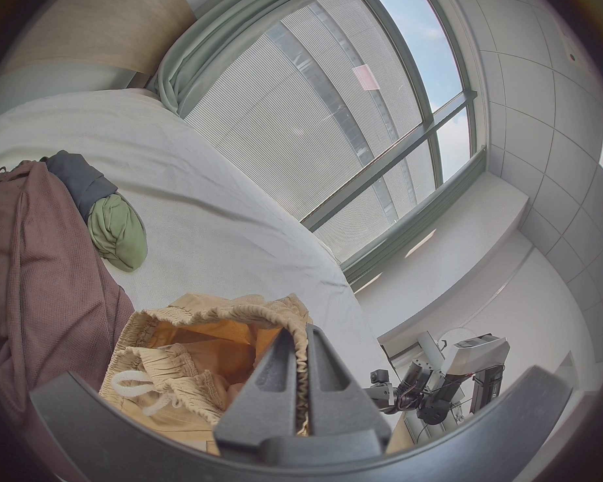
Seen from the camera, the surface at 307,128 lies at a depth of 1091 mm.
Seen from the camera, the surface at 181,170 lies at a depth of 454 mm.
Seen from the camera, the surface at 150,182 lies at a depth of 313 mm.
